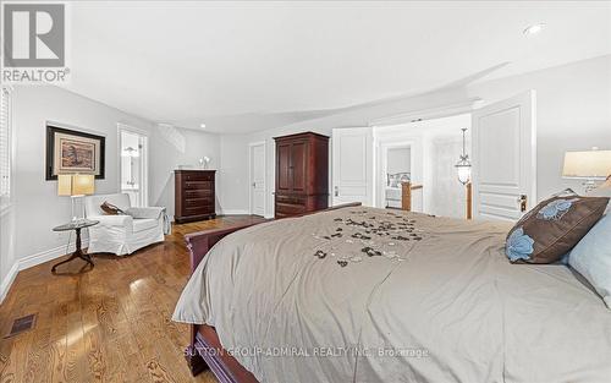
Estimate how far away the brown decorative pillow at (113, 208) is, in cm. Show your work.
Opposite edges: (101, 204), (125, 214)
Real size ≈ 38.4 cm
Size in the image = sqrt((125 - 101)^2 + (214 - 204)^2) = 26 px
Focal length ≈ 250 px
Distance = focal length * real size / size in the image = 250 * 38.4 / 26 = 369.2 cm
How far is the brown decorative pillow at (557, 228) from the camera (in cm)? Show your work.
Opposite edges: (506, 257), (610, 198)
Real size ≈ 44.5 cm
Size in the image = sqrt((610 - 506)^2 + (257 - 198)^2) = 120 px
Distance = focal length * real size / size in the image = 250 * 44.5 / 120 = 92.7 cm
